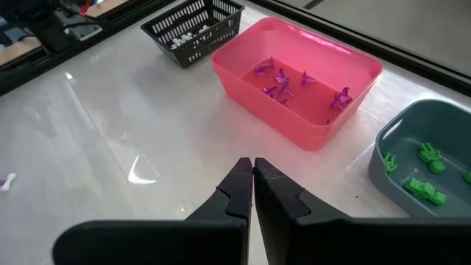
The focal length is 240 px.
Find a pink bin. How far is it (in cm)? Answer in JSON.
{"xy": [327, 62], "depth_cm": 32.4}
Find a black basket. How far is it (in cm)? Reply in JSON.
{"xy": [216, 14], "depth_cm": 47.2}
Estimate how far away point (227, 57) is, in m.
0.341
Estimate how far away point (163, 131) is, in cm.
34.6
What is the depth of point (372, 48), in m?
0.372
